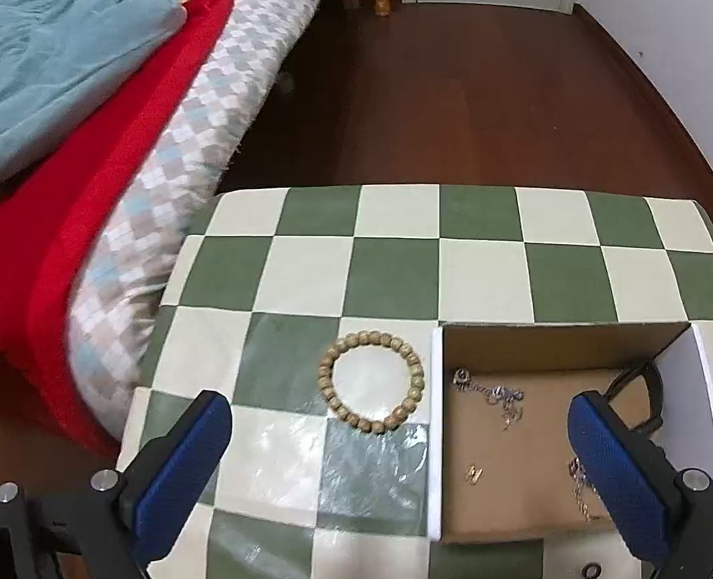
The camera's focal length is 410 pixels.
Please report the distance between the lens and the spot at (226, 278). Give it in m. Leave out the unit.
0.352
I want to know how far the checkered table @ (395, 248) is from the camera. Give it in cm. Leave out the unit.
34.6
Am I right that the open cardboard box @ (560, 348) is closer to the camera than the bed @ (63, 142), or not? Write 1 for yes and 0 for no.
1
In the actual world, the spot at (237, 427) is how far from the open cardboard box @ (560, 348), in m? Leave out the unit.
0.232
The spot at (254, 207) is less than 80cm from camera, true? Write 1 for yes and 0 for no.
1
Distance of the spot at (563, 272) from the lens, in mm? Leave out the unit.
312
